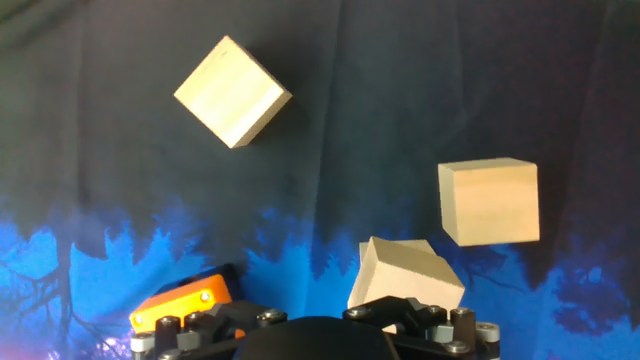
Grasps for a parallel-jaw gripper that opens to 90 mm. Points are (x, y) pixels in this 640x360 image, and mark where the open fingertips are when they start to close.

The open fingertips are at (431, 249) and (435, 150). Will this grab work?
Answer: No

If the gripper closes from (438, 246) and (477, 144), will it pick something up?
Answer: Yes

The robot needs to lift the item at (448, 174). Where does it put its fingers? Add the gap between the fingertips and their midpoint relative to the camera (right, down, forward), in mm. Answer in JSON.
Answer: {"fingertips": [[455, 245], [521, 155]], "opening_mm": 90, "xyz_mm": [135, 21, 371]}

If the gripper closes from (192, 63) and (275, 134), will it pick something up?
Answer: Yes

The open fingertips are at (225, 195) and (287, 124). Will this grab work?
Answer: No

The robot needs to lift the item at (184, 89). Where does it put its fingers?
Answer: [[200, 59], [275, 129]]

